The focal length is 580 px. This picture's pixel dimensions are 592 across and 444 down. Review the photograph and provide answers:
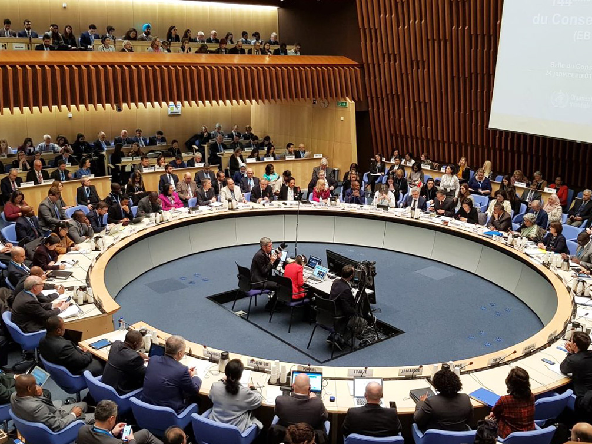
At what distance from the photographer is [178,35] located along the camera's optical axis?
54.1 ft

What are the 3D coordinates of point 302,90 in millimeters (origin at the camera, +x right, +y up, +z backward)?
(164, 3444, -15196)

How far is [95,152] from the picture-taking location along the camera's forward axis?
14207 mm

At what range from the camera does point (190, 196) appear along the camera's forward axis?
11634 millimetres

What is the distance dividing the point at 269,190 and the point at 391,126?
17.3 ft

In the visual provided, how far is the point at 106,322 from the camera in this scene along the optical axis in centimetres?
640

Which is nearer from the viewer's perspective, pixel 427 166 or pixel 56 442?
pixel 56 442

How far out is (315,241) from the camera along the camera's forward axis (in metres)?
11.2

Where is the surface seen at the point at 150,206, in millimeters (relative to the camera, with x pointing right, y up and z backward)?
(-2558, 264, -10270)

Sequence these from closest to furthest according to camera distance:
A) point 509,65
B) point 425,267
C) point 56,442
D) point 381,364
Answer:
1. point 56,442
2. point 381,364
3. point 425,267
4. point 509,65

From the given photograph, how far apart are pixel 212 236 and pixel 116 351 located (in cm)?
573

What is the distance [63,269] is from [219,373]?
3.26 metres

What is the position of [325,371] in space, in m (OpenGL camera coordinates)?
(0.27, -1.36, -5.28)

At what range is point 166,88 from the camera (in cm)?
1351

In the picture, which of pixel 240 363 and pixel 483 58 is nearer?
pixel 240 363

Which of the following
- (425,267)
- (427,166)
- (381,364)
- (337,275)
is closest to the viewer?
(381,364)

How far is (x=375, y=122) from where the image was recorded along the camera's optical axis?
1588 centimetres

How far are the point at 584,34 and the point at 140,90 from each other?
9221 millimetres

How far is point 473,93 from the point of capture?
13196 millimetres

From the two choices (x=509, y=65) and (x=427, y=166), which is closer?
(x=509, y=65)

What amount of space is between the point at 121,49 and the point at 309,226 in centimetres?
733

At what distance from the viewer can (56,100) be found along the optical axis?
486 inches

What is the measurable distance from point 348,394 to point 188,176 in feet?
24.0
